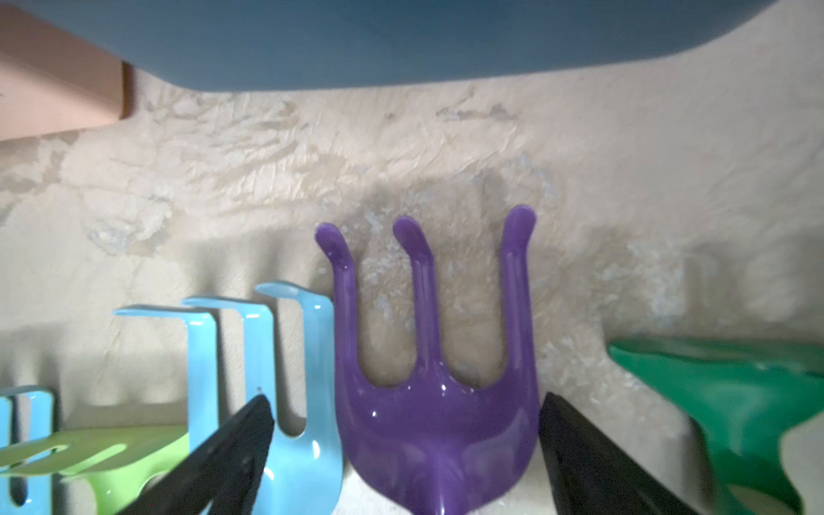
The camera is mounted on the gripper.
Break down the path from the hand to the hand rake near (434, 428) into its three gripper-frame parts. Answer in a sentence. Go 0.3 inches to the right, 0.2 inches down and 0.1 inches forward.
